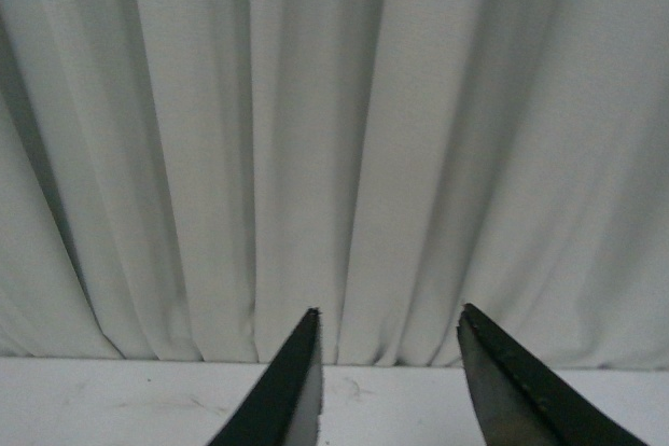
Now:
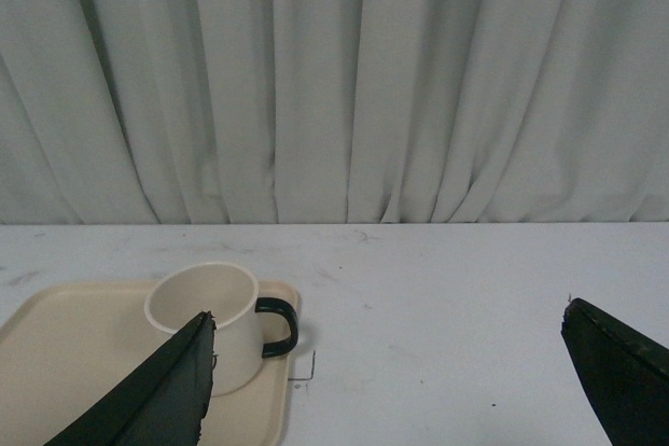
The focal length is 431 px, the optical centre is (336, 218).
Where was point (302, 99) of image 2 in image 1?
[287, 256]
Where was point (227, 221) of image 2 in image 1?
[200, 359]
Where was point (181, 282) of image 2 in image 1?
out of view
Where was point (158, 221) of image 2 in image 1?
[122, 356]
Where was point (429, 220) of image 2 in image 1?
[430, 363]
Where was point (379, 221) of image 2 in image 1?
[373, 364]
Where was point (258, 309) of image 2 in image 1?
out of view
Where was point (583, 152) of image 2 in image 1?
[609, 311]
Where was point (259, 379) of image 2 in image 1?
out of view
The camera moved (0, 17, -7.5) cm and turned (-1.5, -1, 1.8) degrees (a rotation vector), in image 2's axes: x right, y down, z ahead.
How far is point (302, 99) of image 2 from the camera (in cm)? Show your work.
Same point in image 1: (287, 256)
Lens distortion: small
Without the rotation = (287, 256) rotated by (1.5, 1, -1.8) degrees = (296, 246)
Shift in y = 246 - 99 = 147 px
Pixels from centre = 246 - 218 = 28 px
Depth = (focal length * move down - pixels from centre * move ahead) / shift = (431 * 17 - 28 * (-7.5)) / 147 = (7327 - (-210)) / 147 = 7537 / 147 = 51.3 cm
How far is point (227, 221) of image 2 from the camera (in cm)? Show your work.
Same point in image 1: (200, 359)
Lens distortion: small
Without the rotation = (200, 359) rotated by (1.5, 1, -1.8) degrees = (214, 350)
Shift in y = 350 - 221 = 129 px
Pixels from centre = 350 - 218 = 132 px
Depth = (focal length * move down - pixels from centre * move ahead) / shift = (431 * 17 - 132 * (-7.5)) / 129 = (7327 - (-990)) / 129 = 8317 / 129 = 64.5 cm
